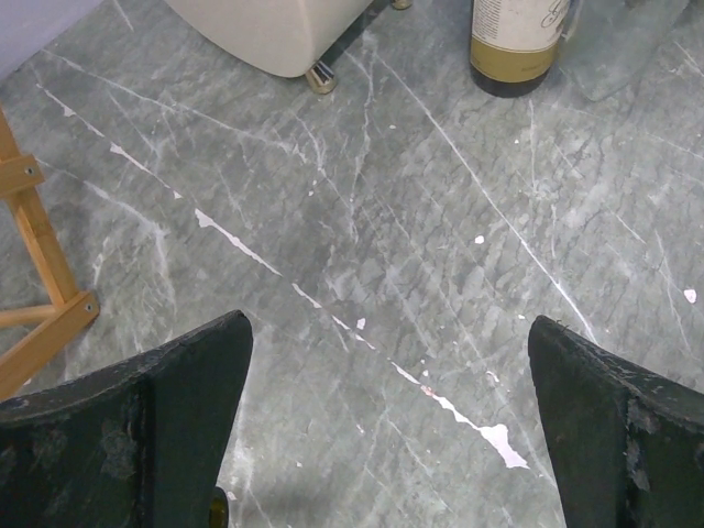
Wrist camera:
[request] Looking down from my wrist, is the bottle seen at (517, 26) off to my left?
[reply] no
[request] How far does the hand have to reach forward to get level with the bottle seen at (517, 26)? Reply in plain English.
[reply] Moving straight along its axis, the tool tip reaches the level of the bottle seen at (517, 26) after 27.7cm.
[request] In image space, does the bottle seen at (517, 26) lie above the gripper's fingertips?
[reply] Yes.
